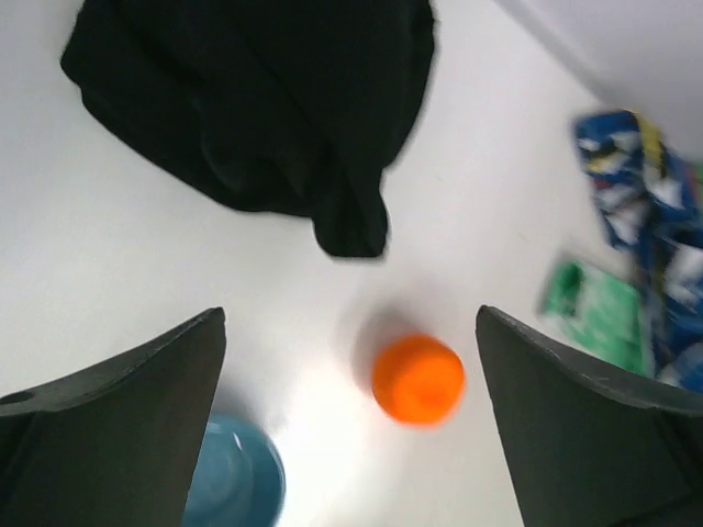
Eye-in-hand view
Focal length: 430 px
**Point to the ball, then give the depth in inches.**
[419, 379], 13 inches

